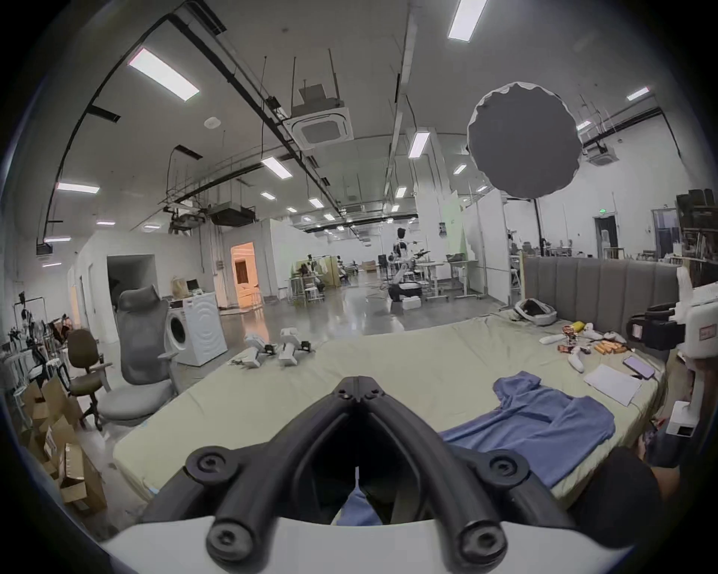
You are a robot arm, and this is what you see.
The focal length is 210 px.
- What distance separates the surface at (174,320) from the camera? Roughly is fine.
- 190 cm
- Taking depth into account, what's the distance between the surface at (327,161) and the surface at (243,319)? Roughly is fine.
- 602 cm
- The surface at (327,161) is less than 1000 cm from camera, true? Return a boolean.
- True
